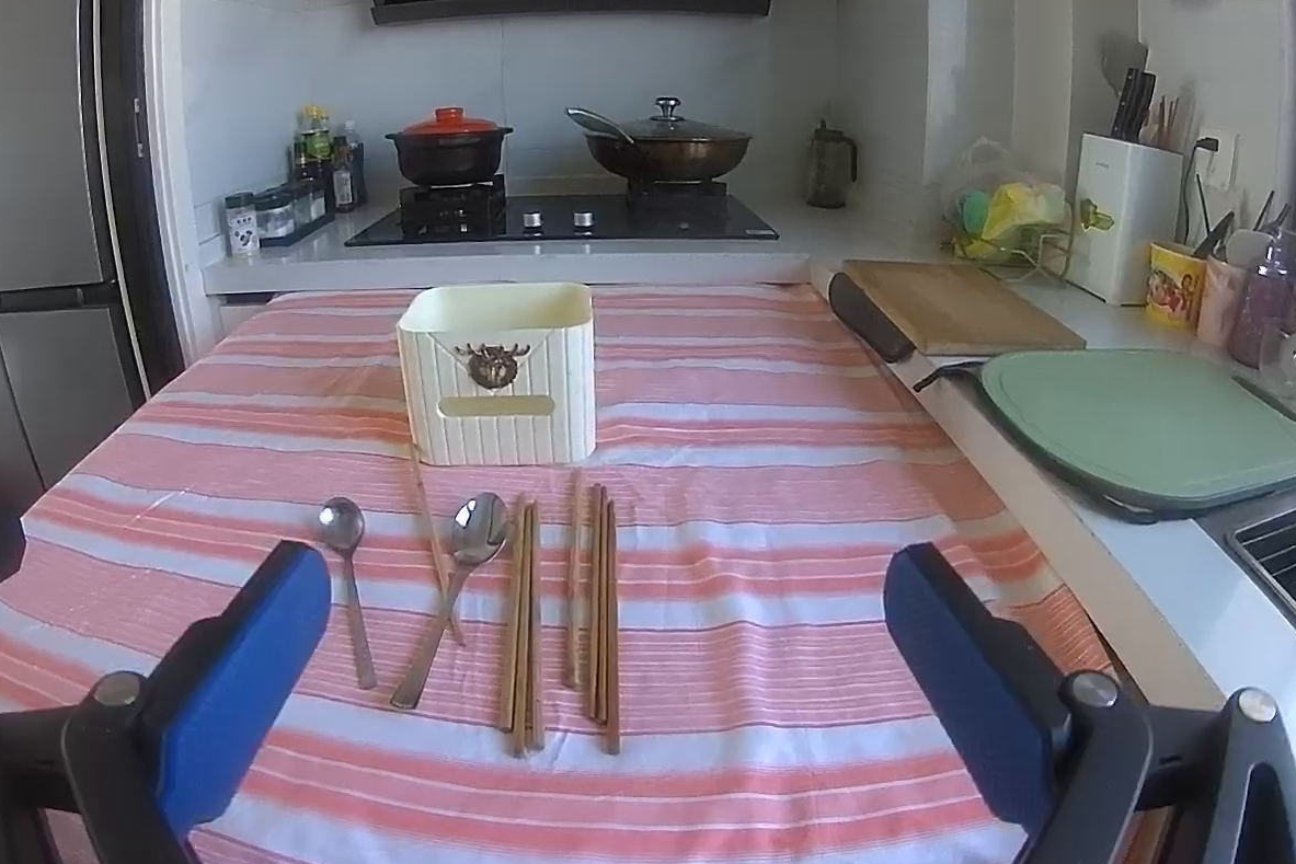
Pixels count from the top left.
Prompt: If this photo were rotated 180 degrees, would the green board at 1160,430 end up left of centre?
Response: Yes.

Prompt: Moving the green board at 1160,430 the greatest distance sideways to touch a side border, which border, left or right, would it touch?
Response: Left.

